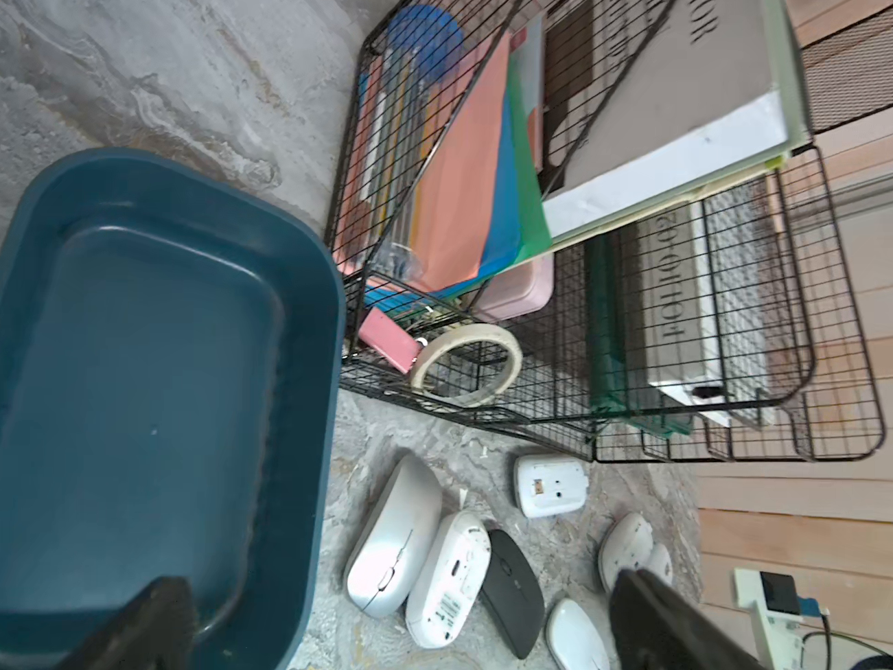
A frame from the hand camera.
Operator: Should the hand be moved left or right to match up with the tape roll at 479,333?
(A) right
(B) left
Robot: A
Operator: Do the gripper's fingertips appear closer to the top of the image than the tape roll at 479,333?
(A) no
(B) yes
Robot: A
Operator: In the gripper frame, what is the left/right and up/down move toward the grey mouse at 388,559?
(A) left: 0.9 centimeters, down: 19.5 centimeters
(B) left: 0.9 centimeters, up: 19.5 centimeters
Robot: A
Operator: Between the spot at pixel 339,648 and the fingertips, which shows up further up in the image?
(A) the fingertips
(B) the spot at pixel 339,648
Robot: A
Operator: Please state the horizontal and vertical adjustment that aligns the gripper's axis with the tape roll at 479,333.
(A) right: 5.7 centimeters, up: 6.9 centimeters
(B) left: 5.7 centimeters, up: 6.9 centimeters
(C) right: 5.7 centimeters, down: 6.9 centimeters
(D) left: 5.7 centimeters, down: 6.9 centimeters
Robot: C
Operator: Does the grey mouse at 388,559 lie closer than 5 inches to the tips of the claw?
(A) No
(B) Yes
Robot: A
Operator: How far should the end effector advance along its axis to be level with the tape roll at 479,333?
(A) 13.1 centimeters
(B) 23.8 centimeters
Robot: B
